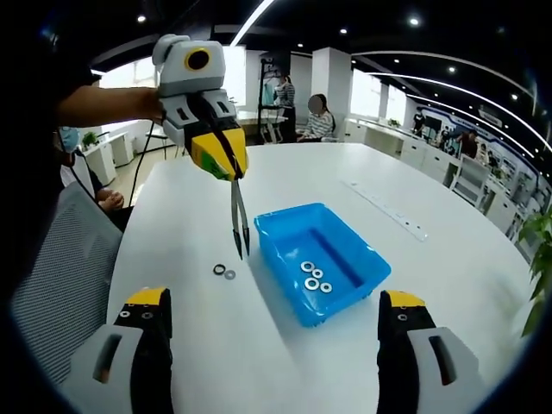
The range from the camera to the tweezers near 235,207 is 155 millimetres.
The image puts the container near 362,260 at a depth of 224 millimetres.
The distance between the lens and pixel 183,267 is 237 millimetres.
